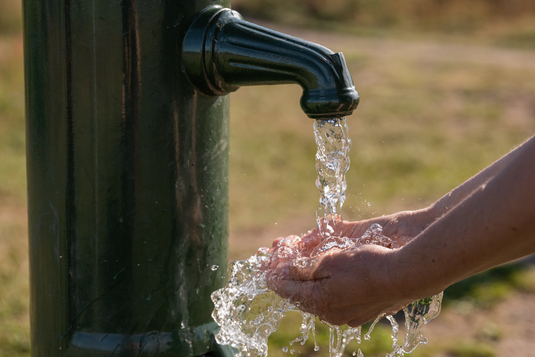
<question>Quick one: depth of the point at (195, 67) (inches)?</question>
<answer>42.0 inches</answer>
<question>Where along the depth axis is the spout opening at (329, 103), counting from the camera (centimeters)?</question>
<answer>103.4 centimeters</answer>
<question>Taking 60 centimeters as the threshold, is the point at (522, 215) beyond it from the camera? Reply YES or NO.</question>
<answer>YES</answer>
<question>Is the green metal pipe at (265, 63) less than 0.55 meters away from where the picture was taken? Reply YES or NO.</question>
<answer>NO</answer>
